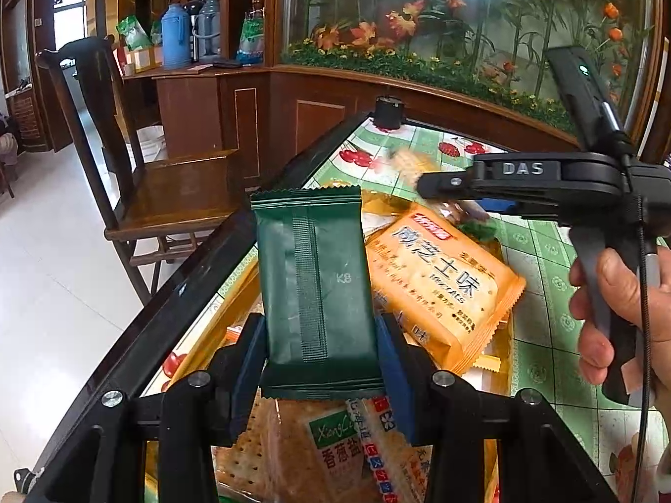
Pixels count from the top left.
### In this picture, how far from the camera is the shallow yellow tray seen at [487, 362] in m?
0.171 meters

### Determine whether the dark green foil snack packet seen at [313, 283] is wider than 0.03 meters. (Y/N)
Y

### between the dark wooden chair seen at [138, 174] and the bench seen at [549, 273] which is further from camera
The dark wooden chair

